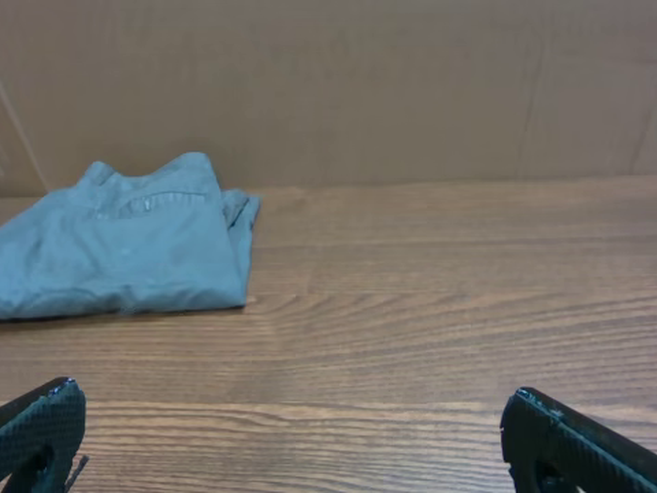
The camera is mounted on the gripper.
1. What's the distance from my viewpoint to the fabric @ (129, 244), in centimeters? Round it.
44 cm
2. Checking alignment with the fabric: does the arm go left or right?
left
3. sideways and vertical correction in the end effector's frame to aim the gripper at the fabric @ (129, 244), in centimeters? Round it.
left: 17 cm and down: 12 cm
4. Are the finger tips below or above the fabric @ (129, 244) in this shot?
below
